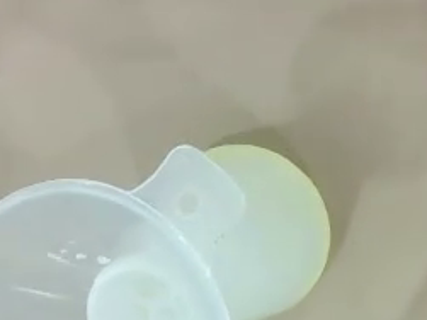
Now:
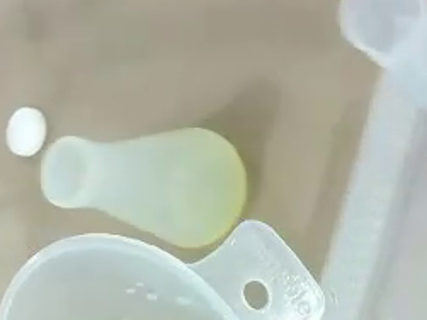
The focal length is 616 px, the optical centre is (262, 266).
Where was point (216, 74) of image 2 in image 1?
[300, 62]
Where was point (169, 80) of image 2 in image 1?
[214, 47]
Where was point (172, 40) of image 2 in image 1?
out of view
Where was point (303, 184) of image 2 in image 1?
[407, 262]
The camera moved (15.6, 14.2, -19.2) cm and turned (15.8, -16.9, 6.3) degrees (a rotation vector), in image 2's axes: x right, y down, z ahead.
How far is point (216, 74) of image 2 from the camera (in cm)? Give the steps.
In image 1: (300, 62)
Lens distortion: too large to triangulate
Depth by eye ≈ 53.1 cm
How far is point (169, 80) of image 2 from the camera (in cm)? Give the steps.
In image 1: (214, 47)
Lens distortion: too large to triangulate
Depth by eye ≈ 55.4 cm
